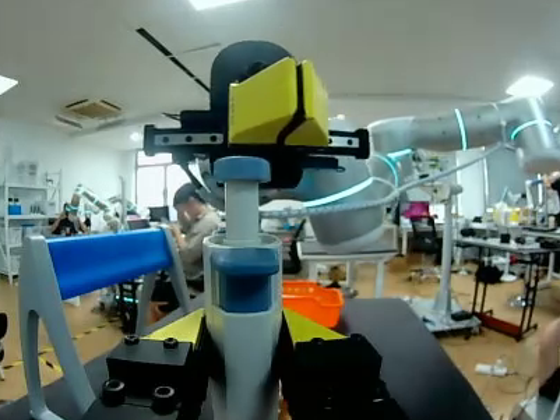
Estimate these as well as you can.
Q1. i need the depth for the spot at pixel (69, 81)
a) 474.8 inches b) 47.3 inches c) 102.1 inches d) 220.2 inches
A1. c

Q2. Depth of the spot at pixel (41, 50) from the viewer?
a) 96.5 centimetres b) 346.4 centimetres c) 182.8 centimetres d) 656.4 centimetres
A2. c

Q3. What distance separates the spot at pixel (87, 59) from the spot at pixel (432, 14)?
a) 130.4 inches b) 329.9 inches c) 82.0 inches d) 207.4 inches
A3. a

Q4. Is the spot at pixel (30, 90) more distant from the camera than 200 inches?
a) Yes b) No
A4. b

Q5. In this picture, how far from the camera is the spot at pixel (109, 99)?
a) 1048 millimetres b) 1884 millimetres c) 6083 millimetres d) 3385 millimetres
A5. d

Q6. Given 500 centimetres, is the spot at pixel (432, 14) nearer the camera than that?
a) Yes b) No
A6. a

